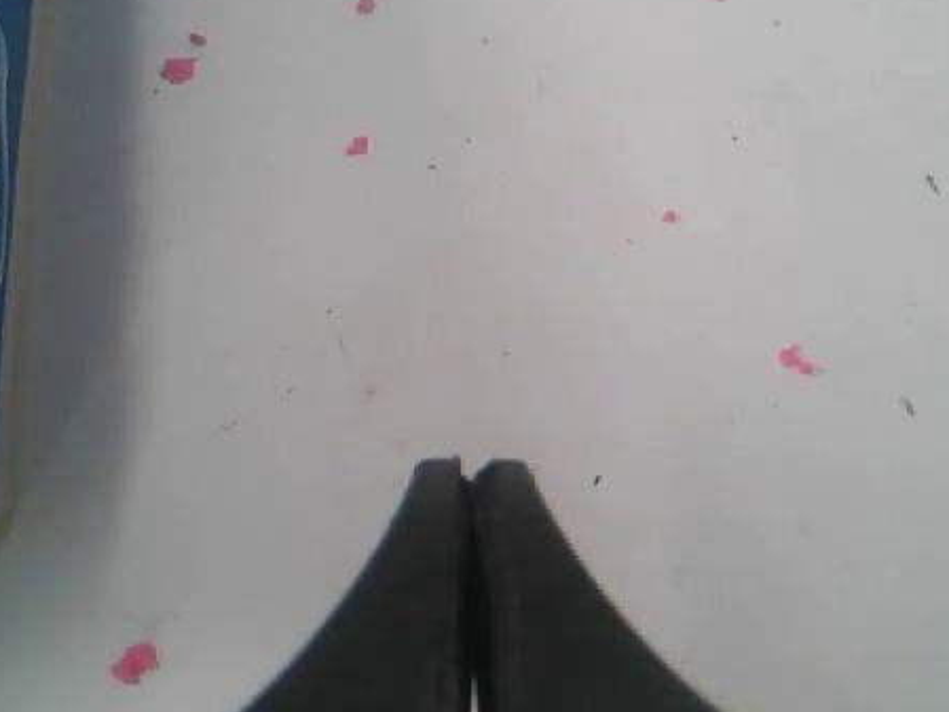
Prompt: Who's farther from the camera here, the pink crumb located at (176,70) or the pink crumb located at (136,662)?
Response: The pink crumb located at (176,70)

